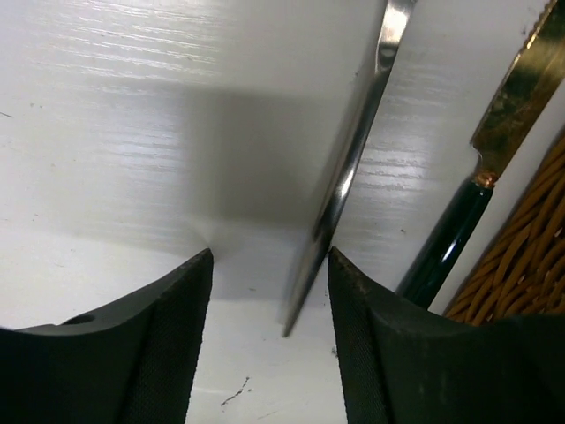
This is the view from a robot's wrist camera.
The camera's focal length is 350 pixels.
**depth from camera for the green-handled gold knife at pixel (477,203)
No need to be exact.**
About 13cm from the camera.

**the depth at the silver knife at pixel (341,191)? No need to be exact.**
13cm, roughly.

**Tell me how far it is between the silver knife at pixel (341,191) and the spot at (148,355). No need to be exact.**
I get 9cm.

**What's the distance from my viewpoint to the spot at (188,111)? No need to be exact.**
Approximately 11cm.

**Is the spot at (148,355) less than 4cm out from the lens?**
No.

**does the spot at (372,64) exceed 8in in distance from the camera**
No.

